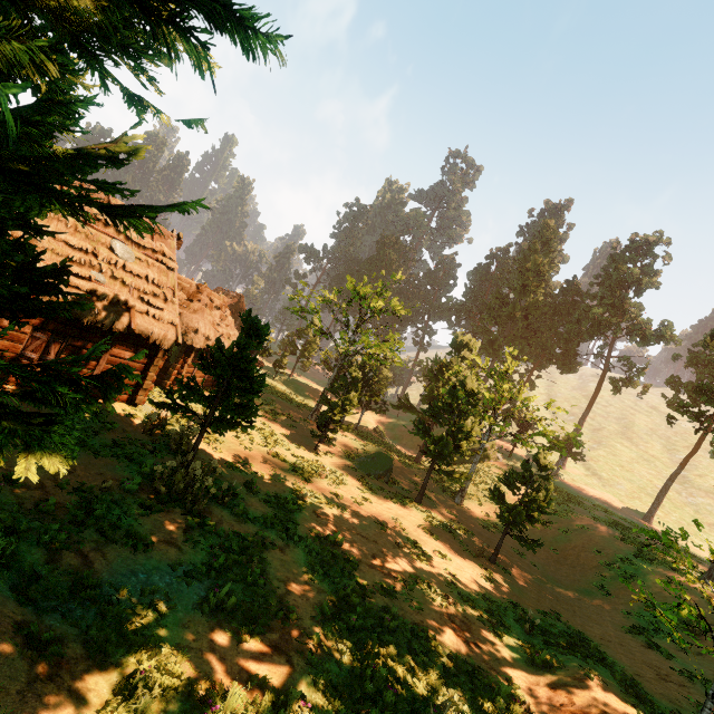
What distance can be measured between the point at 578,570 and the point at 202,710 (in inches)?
921

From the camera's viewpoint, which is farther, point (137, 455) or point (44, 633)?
point (137, 455)

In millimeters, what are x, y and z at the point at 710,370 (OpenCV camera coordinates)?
(32979, 1302, 33344)

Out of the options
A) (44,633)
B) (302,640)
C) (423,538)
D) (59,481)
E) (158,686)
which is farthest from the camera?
(423,538)

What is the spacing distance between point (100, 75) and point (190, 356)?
18671 millimetres

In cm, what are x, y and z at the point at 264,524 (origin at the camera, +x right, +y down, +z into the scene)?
(-302, 550, 1170)

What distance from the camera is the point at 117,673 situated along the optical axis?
212 inches

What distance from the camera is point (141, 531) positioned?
875 cm

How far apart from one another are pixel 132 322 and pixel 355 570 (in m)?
12.3

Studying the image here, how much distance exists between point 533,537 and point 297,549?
2046 centimetres

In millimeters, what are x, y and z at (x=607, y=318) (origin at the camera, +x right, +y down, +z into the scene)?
(27756, -4265, 39562)

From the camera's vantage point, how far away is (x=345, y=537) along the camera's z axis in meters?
13.5

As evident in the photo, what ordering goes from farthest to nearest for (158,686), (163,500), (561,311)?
(561,311), (163,500), (158,686)

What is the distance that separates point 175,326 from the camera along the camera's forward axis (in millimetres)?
16250

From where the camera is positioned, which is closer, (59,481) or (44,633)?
(44,633)

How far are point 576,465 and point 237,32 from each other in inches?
2243

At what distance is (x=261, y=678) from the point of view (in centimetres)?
638

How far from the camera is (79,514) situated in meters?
8.27

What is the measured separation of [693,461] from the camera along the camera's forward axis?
53.4 meters

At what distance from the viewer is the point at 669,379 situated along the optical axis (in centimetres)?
3512

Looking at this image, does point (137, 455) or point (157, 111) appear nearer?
point (157, 111)

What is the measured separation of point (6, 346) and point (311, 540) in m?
12.1

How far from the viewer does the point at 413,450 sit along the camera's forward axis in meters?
41.4
